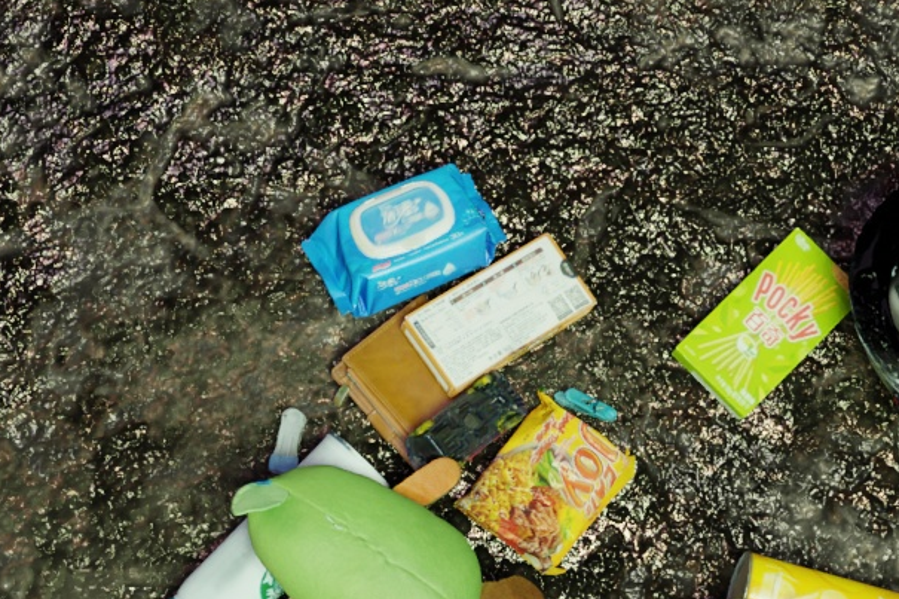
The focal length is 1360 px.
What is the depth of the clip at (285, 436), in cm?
114.0
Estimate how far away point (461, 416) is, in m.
1.099
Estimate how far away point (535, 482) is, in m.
1.118
